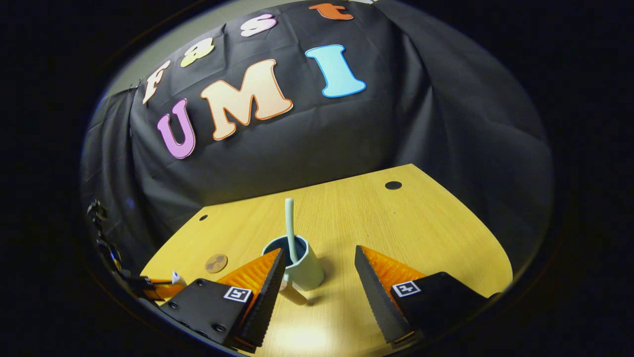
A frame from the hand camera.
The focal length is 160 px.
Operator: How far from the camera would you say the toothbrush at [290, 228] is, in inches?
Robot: Estimated at 8.9 in.
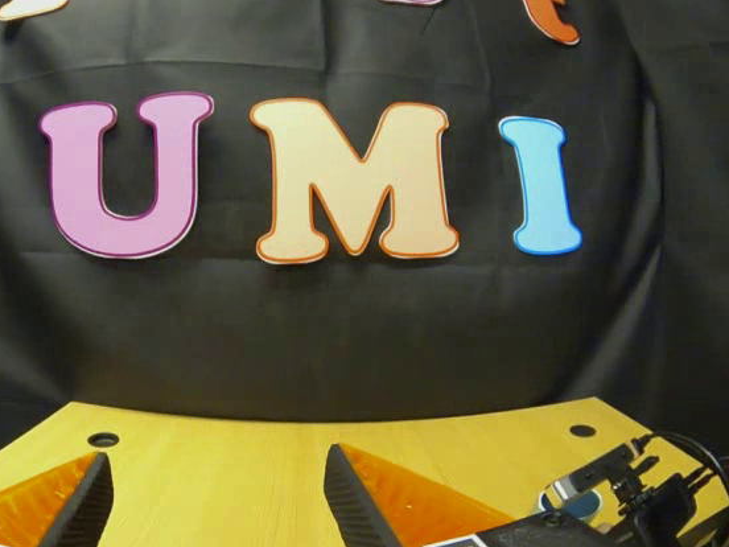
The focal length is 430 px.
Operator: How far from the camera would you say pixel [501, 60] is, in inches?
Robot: Estimated at 27.7 in.
